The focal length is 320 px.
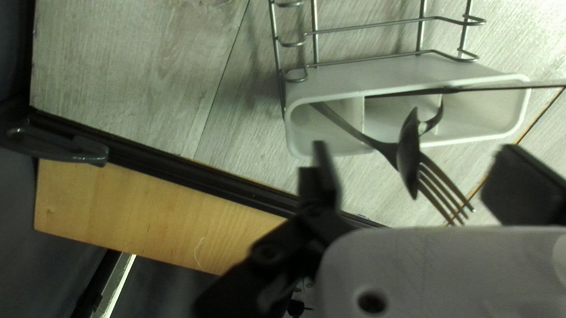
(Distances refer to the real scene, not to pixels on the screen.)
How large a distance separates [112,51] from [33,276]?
29.6 cm

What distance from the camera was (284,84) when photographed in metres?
0.283

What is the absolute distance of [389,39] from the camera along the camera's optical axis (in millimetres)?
277

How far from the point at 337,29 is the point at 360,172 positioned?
154 mm

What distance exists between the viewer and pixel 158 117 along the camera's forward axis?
30.3cm

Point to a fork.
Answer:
(386, 150)

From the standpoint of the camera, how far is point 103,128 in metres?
0.307

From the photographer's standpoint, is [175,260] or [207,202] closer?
[207,202]

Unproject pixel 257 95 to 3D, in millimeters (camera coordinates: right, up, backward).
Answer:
(-22, 59, -298)

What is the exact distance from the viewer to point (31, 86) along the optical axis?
283mm

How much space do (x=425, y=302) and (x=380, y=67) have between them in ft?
0.725

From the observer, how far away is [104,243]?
0.382 m

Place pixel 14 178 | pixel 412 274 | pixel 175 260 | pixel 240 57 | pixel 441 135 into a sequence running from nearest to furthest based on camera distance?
1. pixel 412 274
2. pixel 441 135
3. pixel 240 57
4. pixel 14 178
5. pixel 175 260

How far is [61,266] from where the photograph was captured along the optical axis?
0.437 meters

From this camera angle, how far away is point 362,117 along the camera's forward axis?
0.700ft

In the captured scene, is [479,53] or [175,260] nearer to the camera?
[479,53]

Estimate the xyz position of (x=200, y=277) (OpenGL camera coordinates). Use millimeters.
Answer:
(-169, -251, -673)

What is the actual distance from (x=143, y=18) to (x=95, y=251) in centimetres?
44.4
